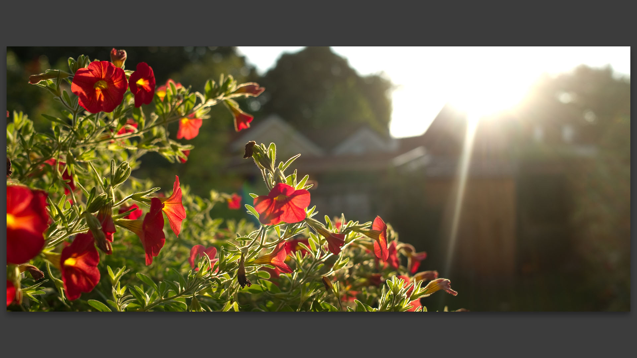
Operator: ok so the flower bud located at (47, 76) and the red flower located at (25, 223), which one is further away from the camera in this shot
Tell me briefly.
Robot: The flower bud, I'd say.
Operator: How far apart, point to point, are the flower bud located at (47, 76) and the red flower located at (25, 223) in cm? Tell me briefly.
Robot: Just about 10.9 centimeters.
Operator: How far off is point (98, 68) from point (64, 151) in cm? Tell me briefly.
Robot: Approximately 6.4 centimeters.
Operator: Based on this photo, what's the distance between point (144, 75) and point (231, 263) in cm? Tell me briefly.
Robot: About 11.1 centimeters, straight-line.
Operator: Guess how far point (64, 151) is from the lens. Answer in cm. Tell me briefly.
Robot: Its depth is about 32.7 centimeters.
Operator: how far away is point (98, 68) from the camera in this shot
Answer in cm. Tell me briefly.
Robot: Looks like 29.1 centimeters.
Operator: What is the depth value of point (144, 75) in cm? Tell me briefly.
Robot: Maybe 30.4 centimeters.
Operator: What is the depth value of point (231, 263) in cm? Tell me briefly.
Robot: Depth: 28.9 centimeters.
